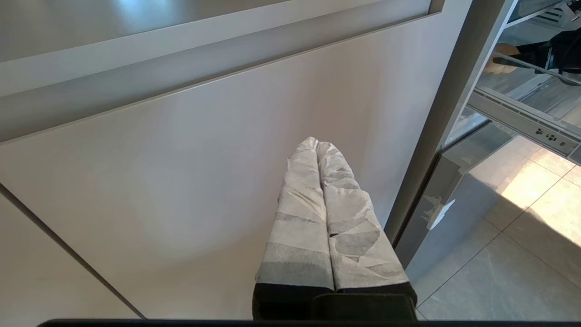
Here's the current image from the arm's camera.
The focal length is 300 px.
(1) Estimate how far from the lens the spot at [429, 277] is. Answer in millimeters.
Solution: 1306 millimeters
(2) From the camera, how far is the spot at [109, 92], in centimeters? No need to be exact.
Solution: 22 centimeters
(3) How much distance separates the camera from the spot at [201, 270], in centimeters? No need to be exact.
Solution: 42 centimeters
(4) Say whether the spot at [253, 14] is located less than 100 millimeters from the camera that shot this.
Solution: no
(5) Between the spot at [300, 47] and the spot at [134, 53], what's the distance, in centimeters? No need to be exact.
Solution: 15 centimeters
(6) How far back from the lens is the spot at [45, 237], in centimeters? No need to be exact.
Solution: 24 centimeters
